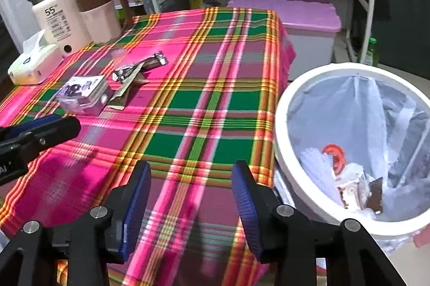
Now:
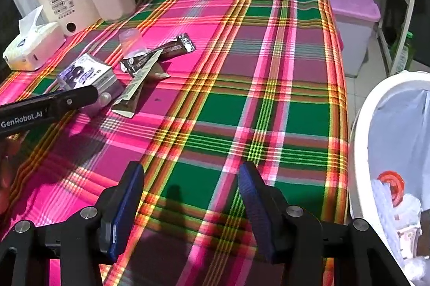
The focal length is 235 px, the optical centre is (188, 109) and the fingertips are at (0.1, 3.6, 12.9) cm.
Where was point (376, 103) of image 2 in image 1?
[300, 87]
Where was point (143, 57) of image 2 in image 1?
[129, 69]
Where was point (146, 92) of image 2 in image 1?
[132, 92]
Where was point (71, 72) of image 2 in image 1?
[69, 88]
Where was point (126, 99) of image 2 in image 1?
[119, 96]
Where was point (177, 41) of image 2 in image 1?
[154, 57]
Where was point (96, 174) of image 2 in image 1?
[98, 146]
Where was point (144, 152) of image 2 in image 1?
[132, 129]
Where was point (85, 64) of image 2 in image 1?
[81, 81]
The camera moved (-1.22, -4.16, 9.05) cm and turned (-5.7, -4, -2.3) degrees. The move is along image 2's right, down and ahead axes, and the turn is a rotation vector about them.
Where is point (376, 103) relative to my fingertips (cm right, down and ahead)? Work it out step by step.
Same point in image 1: (300, 87)
Lens distortion: too large to triangulate
Depth by eye ≈ 15.6 cm
Right of the camera ≈ 16.4 cm
Down from the camera ≈ -0.6 cm
Offset = (right, down, depth) - fingertips = (16.4, -0.6, 15.6) - (0.1, 3.6, 12.9) = (16.3, -4.2, 2.7) cm
Is that point where the fingertips would close? no
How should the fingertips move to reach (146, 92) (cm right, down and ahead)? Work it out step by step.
Same point in image 1: (132, 92)
Lens distortion: small
With the camera's turn undone = (132, 92) rotated by (5.7, 4, 2.3) degrees = (150, 67)
Shift in y = 67 - 92 = -25 px
Pixels from centre = 67 - 109 = -42 px
Depth = (focal length * move down - pixels from centre * move ahead) / shift = (235 * (-4.16) - (-42) * 9.05) / (-25) = (-977.6 - (-380.1)) / (-25) = -597.5 / (-25) = 23.9 cm
Right of the camera = (x - centre x) * depth / focal length = (146 - 188) * 23.9 / 235 = -4.3 cm
Down from the camera = (y - centre y) * depth / focal length = (92 - 109) * 23.9 / 235 = -1.7 cm
Offset = (right, down, depth) - fingertips = (-4.3, -1.7, 23.9) - (0.1, 3.6, 12.9) = (-4.4, -5.3, 11.0) cm
Is that point where the fingertips would close? no
